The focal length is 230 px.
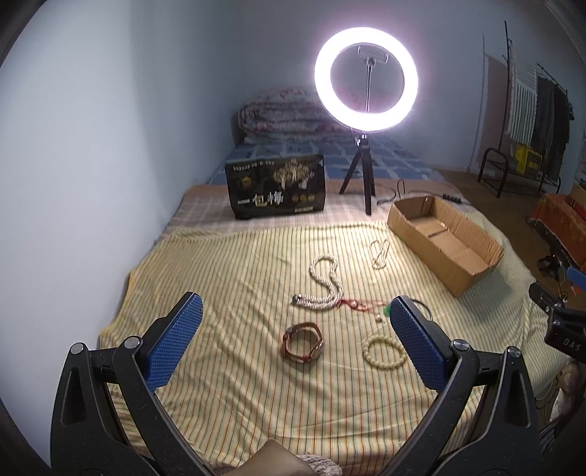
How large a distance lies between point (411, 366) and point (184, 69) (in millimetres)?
964

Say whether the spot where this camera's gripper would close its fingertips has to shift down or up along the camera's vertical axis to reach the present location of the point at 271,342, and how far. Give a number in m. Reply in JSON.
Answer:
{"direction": "down", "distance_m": 0.126}

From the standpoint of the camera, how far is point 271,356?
0.917ft

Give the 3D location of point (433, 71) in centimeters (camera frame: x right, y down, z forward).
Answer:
(118.8, -135.7, 128.0)

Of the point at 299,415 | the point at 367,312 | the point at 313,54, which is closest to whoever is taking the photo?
the point at 299,415

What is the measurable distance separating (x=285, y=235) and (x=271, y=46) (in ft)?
4.872

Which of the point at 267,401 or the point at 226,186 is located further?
the point at 226,186

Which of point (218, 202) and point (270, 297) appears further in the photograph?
point (218, 202)

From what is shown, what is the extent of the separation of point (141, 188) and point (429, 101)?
2.106 meters

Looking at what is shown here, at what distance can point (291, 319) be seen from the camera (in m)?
0.329

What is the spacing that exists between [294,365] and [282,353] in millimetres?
26

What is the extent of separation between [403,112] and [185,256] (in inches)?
24.13

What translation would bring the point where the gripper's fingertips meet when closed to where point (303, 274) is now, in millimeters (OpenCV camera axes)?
(17, 44, 277)

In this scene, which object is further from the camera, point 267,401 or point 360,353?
point 360,353

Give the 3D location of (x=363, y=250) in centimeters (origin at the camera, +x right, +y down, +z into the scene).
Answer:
(14.3, 4.1, 45.1)

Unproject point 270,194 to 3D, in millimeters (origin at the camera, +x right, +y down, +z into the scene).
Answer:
(-56, -90, 540)

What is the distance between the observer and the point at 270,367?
267mm

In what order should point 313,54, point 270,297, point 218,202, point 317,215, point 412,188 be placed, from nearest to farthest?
point 270,297, point 317,215, point 218,202, point 412,188, point 313,54

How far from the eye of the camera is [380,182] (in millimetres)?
728

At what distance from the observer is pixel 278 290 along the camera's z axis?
14.85 inches

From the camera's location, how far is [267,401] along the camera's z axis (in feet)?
0.742

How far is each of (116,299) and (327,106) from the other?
609 millimetres

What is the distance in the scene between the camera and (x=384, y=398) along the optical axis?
216mm

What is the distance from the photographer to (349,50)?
36.9 centimetres

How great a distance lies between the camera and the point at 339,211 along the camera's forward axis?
1.912 ft

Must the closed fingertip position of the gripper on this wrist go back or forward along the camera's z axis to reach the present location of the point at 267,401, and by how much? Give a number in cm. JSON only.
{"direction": "forward", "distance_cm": 9.6}

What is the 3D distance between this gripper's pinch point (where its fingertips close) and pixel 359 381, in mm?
216
